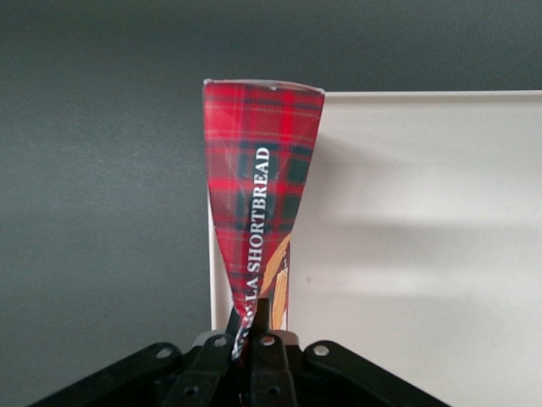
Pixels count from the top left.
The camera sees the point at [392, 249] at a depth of 0.239m.
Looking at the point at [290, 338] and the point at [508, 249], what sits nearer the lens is the point at [290, 338].
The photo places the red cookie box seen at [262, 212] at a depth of 0.115m.
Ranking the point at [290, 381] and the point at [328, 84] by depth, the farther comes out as the point at [328, 84].
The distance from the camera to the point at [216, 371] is 0.095m.
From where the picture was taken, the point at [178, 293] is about 0.244m away.
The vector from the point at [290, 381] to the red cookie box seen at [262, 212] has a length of 0.053m.
